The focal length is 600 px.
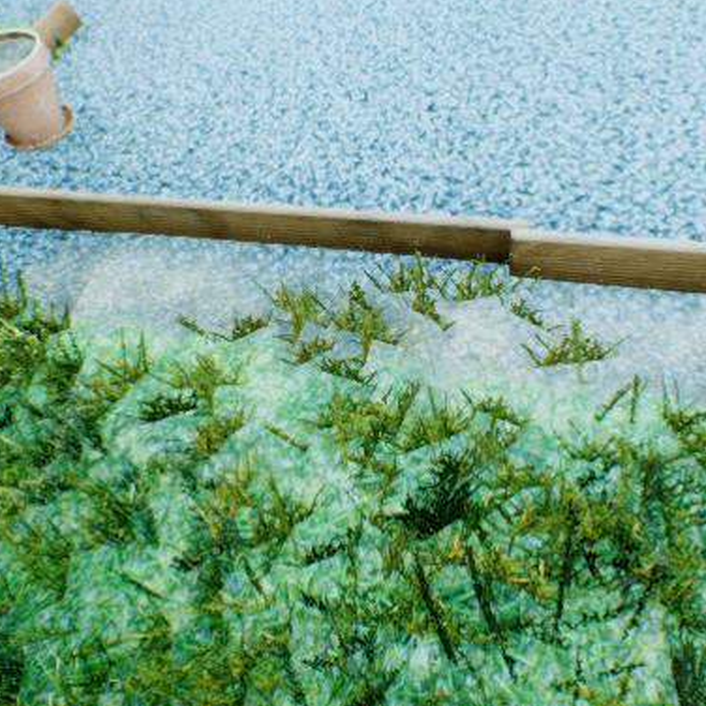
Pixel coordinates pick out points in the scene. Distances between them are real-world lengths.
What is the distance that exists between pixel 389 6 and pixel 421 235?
1.85m

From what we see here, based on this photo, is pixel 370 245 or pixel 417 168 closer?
pixel 370 245

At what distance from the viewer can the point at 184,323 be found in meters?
2.47

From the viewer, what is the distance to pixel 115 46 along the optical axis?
3676mm

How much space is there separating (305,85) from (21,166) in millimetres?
1605

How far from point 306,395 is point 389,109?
147cm

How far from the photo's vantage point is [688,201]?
7.39ft

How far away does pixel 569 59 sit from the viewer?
9.01 ft

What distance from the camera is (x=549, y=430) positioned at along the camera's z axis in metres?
2.03

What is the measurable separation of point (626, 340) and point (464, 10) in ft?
7.01

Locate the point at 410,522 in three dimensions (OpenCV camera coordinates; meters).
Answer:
(0.17, 0.47, 1.77)

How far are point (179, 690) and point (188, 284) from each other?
1479 millimetres

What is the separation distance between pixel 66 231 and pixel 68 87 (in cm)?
119

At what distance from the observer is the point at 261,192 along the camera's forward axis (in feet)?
8.96

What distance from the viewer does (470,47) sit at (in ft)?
9.60

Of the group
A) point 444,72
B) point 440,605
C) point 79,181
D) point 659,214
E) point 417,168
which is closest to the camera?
point 440,605

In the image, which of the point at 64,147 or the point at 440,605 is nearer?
the point at 440,605

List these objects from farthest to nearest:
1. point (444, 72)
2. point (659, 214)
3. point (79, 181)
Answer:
point (79, 181) > point (444, 72) > point (659, 214)

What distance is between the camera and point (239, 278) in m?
2.58

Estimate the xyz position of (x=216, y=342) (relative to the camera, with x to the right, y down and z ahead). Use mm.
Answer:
(-541, -55, 2440)

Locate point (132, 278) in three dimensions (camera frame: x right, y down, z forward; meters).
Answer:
(-0.97, -0.34, 2.69)

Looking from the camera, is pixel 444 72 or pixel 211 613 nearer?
pixel 211 613

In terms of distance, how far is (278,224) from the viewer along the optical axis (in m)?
2.44
